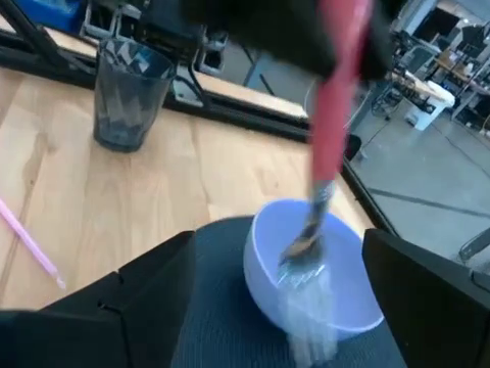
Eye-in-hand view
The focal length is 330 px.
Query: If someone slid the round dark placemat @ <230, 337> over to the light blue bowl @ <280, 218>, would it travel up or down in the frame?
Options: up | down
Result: up
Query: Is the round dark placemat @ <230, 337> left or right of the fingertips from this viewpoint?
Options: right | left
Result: left
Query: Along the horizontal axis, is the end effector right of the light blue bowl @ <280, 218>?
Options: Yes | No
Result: No
